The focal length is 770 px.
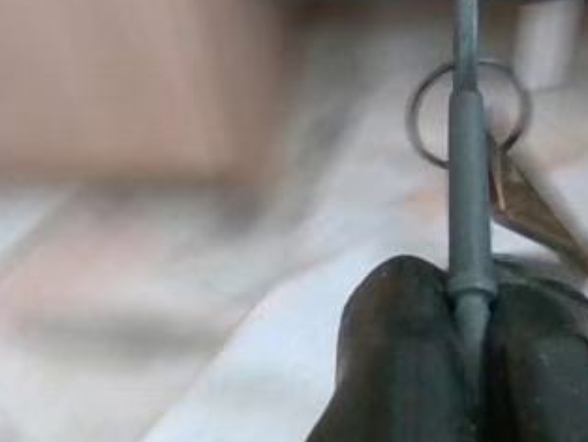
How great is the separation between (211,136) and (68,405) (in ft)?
1.122

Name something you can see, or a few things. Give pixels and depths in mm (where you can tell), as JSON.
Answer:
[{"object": "thin grey metal rod", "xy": [463, 147], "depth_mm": 113}, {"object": "key ring", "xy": [523, 110]}, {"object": "keys", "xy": [564, 239]}]

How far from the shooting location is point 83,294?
96.8 cm

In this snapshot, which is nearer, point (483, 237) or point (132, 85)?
point (483, 237)

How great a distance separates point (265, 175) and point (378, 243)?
0.586 feet

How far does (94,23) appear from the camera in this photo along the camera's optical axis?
0.805 m

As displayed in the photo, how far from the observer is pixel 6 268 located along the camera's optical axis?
1.008 metres

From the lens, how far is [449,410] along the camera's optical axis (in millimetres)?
64

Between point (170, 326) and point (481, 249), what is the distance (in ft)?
2.795

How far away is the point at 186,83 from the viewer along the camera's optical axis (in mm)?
846

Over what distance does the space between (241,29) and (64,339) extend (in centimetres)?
41.8

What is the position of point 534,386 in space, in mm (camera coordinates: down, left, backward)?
(15, -22, -66)

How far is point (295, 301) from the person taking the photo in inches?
36.21

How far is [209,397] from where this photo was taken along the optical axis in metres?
0.861

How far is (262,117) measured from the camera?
992 millimetres

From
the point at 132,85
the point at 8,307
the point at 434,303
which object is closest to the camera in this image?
the point at 434,303

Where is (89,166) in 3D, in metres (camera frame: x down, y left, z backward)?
(-0.065, 0.244, -0.967)

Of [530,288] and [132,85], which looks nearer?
[530,288]
